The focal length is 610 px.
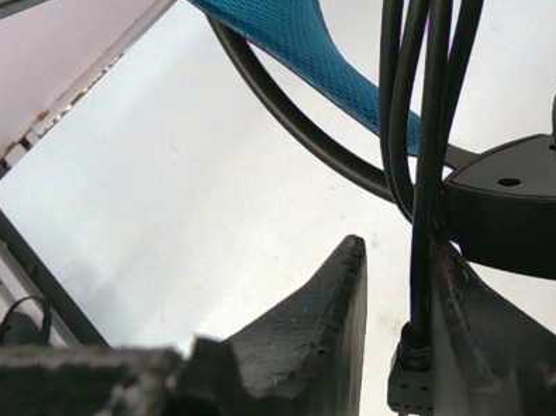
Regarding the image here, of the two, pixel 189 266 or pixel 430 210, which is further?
pixel 189 266

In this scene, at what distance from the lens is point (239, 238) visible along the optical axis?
0.523 metres

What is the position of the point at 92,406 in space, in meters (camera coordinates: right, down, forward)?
(-0.010, 0.011, 0.036)

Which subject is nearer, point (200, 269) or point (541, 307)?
point (541, 307)

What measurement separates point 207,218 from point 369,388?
202 mm

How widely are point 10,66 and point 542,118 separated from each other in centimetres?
53.1

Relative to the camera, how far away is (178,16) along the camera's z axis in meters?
0.636

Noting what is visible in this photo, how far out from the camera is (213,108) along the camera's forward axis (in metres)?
0.579

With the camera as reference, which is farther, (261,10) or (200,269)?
(200,269)

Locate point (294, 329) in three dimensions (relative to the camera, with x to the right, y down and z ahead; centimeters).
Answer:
(0.3, 1.8, 9.2)

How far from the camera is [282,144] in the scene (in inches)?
21.13

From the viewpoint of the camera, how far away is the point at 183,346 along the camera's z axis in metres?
0.511

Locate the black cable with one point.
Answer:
(435, 9)

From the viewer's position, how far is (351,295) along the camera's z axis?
106 mm

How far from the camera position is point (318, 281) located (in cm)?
11.4

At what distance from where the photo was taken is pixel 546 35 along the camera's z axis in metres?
0.469

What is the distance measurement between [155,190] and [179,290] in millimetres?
99

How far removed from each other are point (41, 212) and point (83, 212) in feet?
0.153
